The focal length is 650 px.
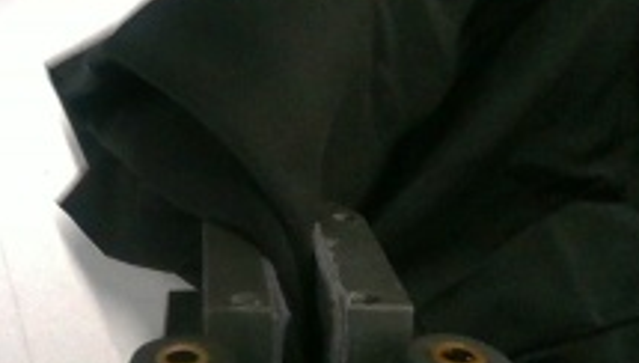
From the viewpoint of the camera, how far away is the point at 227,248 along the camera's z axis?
0.09 metres

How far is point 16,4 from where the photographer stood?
0.592ft

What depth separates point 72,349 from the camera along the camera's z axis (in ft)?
0.46

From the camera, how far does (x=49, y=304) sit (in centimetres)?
14.4

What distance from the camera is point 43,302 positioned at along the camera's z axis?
144 mm

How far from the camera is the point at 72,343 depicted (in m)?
0.14

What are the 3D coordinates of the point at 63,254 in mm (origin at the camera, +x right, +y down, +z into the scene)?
(-62, 18, 150)

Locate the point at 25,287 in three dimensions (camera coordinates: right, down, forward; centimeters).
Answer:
(-7.0, 2.5, 14.5)

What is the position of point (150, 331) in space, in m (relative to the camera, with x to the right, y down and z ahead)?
(-0.039, 0.034, 0.143)

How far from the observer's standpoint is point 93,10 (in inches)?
7.15

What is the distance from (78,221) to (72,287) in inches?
0.62

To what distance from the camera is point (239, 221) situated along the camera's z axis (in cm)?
8.8

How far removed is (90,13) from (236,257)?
0.410 ft

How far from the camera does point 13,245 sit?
15.0cm
